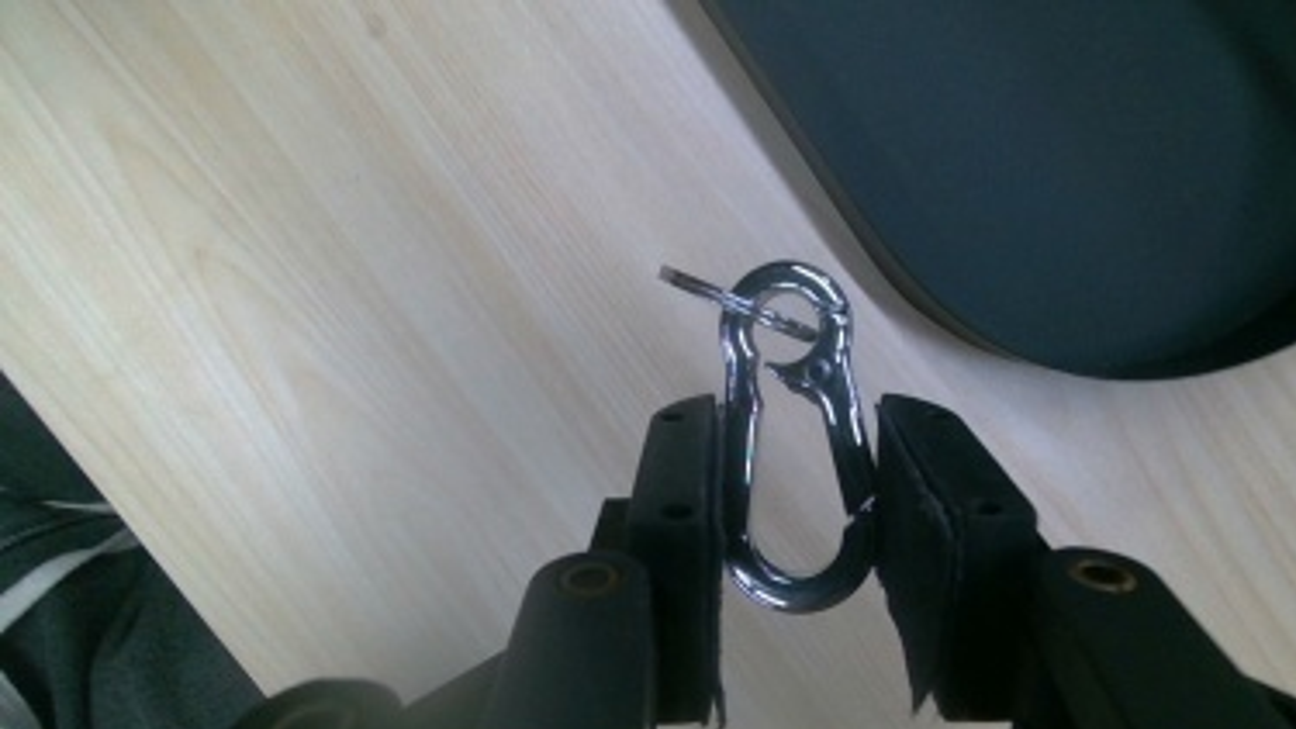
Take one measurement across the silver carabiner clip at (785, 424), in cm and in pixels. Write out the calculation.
Actual span ≈ 5.4 cm
Endpoints: (752, 273), (826, 607)
Span in the image = √((826 − 752)² + (607 − 273)²) = 342 px
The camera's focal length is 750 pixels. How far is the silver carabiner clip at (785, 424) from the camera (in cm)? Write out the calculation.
Distance = focal length × actual span ÷ span in the image = 750 × 5.4 ÷ 342 = 11.8 cm
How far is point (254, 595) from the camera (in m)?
0.22
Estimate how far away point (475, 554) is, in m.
0.22
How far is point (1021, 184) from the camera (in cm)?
20.4
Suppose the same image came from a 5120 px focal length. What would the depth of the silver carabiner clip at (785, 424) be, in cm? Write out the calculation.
Distance = focal length × actual span ÷ span in the image = 5120 × 5.4 ÷ 342 = 80.8 cm
